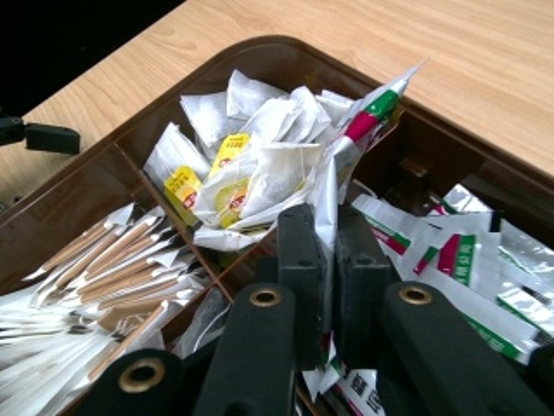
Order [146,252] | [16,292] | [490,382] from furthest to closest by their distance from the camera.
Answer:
1. [16,292]
2. [146,252]
3. [490,382]

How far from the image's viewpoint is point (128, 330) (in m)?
0.174

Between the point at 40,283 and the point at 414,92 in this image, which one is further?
the point at 414,92

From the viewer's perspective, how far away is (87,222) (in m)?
0.254

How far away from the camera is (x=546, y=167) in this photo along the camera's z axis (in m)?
0.211

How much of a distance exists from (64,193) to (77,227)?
1.11 inches

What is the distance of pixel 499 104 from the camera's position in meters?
0.241

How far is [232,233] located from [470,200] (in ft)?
0.387

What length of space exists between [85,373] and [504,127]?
26.7 centimetres

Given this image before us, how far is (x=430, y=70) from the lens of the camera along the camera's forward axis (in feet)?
0.893

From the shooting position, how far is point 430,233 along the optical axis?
0.148 metres

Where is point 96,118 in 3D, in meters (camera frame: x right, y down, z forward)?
(-0.171, -0.084, 0.359)

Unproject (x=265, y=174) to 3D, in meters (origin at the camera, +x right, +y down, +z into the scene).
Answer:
(-0.006, -0.018, 0.202)

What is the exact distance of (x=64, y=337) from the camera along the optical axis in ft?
0.594

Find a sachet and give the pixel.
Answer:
[371,118]

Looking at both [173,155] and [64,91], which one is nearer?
[173,155]

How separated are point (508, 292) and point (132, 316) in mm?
165

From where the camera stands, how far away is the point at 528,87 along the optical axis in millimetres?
241
